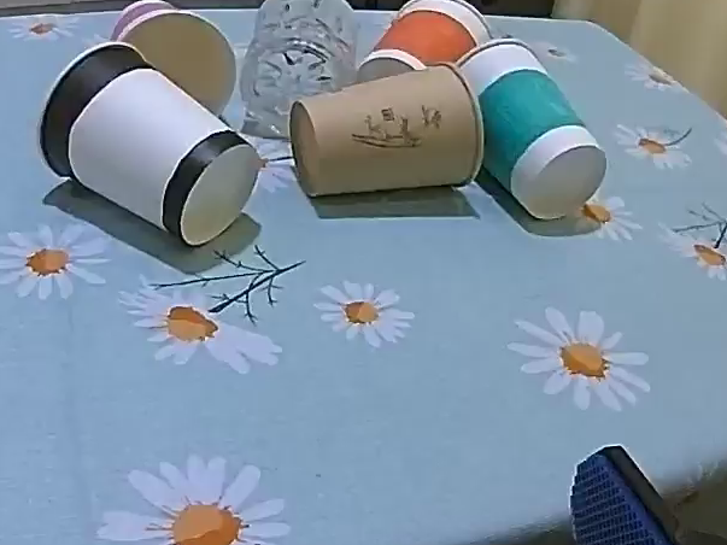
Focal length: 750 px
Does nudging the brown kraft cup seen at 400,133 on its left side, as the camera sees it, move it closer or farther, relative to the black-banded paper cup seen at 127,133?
farther
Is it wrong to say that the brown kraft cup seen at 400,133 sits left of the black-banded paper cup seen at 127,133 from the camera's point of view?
yes
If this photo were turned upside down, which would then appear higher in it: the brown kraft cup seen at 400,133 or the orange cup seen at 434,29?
the brown kraft cup
